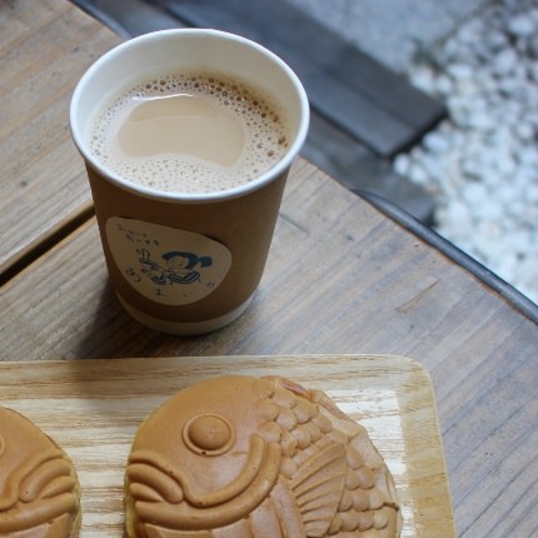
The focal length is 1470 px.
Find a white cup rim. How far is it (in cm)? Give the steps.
Location: (190, 195)
Opposite edges: (70, 110), (308, 123)
Size in the image = √((308 - 70)² + (123 - 110)²) = 238 px
Physical size ≈ 7.8 cm
Distance = focal length · physical size / size in the image = 1470 · 7.8 / 238 = 48.2 cm
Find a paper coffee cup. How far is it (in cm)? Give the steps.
Location: (187, 227)
Opposite edges: (182, 332), (192, 29)
Size in the image = √((192 - 182)² + (332 - 29)²) = 303 px
Physical size ≈ 10.5 cm
Distance = focal length · physical size / size in the image = 1470 · 10.5 / 303 = 50.9 cm
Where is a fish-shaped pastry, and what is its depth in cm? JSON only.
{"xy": [260, 501], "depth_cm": 47.1}
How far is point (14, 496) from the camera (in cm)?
47.6
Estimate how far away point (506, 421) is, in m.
0.53
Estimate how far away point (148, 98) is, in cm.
52.3
